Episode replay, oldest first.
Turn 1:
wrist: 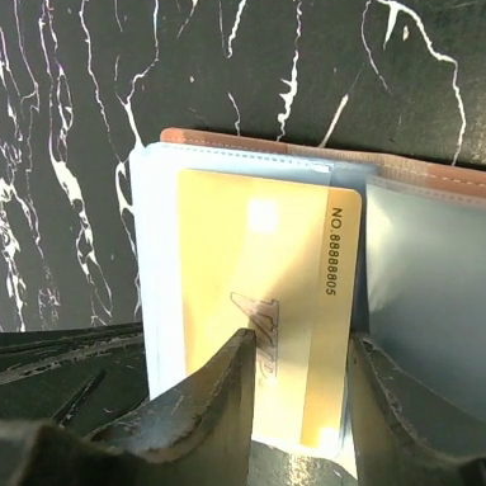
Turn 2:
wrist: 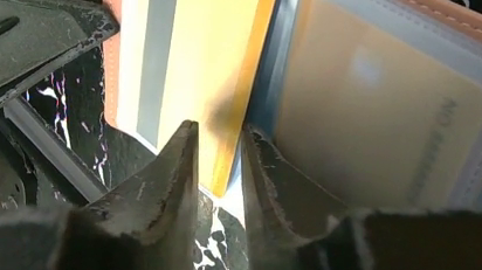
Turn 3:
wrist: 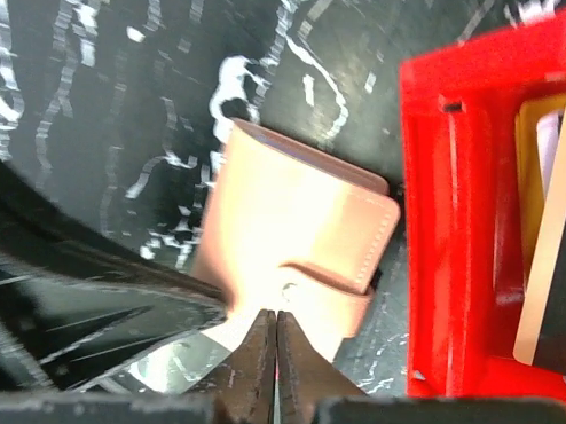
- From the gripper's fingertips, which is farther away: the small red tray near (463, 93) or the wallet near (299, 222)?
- the small red tray
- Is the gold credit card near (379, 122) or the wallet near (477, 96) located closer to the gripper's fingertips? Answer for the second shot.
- the gold credit card
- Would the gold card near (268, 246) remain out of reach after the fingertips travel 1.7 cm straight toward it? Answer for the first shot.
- yes
